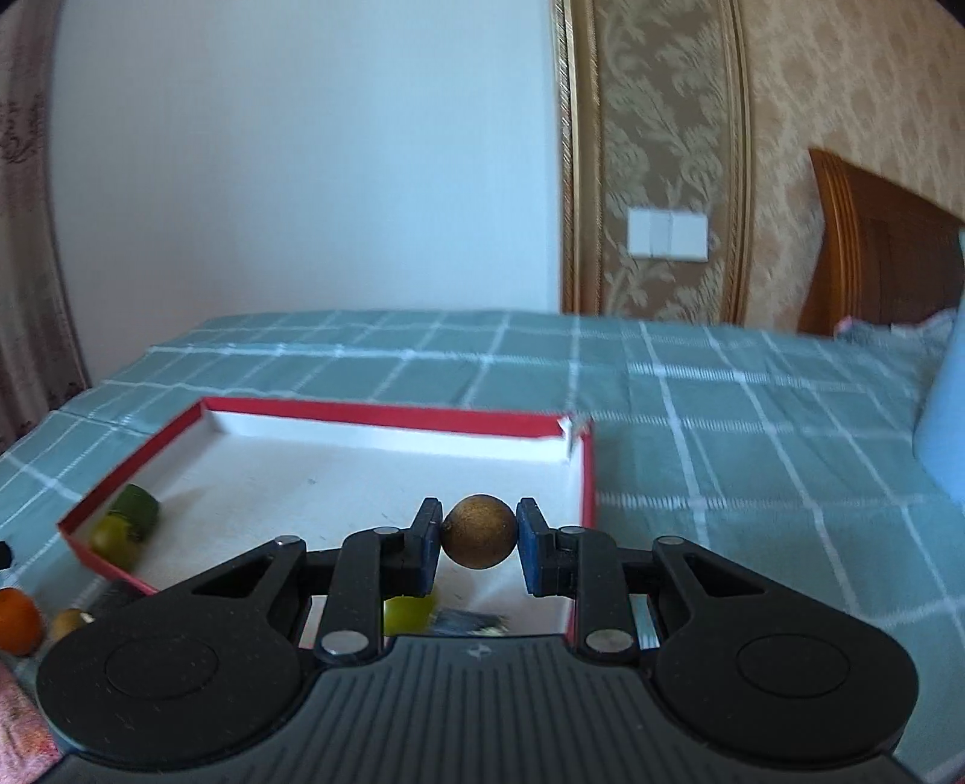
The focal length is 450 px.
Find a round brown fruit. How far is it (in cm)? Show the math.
Position in the image: (480, 529)
Endpoints: (479, 494), (479, 569)
Apparent size = 569 - 494 = 75 px
Actual size ≈ 2.2 cm
Distance = focal length · actual size / apparent size = 450 · 2.2 / 75 = 13.2 cm
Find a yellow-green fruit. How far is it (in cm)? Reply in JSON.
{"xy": [403, 613], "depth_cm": 17.6}
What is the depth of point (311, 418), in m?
0.332
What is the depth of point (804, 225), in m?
0.804
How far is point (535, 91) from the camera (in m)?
0.714
